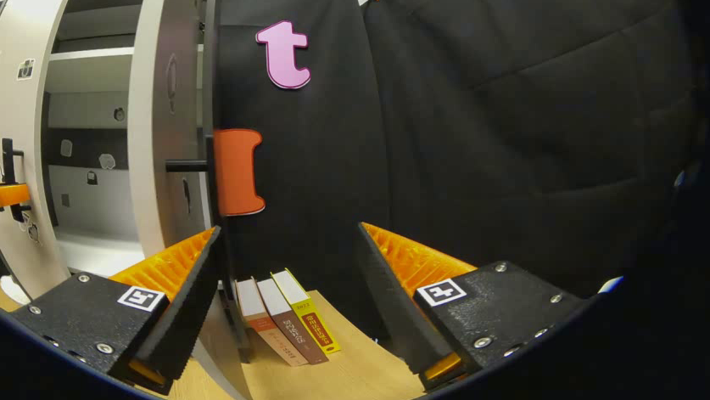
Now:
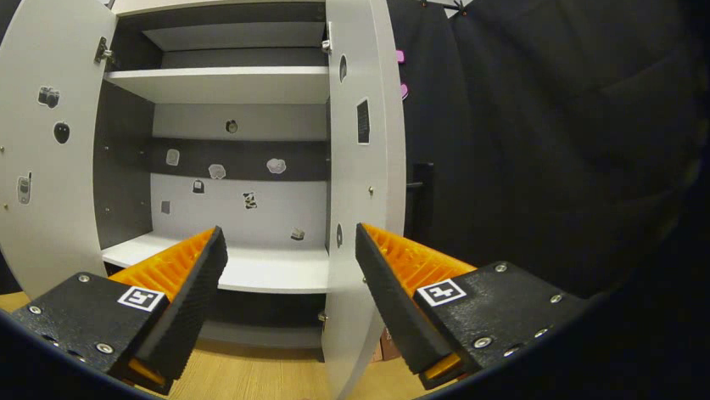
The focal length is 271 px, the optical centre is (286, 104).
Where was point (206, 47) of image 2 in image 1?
[96, 34]
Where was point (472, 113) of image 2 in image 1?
[381, 98]
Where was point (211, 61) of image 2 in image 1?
[100, 48]
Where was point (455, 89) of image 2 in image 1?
[363, 74]
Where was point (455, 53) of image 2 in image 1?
[364, 39]
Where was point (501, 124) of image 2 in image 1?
[412, 109]
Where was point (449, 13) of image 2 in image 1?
out of view
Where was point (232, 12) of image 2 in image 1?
out of view
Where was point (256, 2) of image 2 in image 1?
out of view
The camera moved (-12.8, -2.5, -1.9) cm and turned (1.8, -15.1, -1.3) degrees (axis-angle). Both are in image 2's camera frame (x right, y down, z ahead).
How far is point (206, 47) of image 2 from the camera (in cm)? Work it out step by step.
In image 1: (96, 34)
Lens distortion: too large to triangulate
Depth ≈ 77.7 cm
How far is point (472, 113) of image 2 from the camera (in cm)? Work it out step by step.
In image 1: (381, 98)
Lens distortion: too large to triangulate
Depth ≈ 98.4 cm
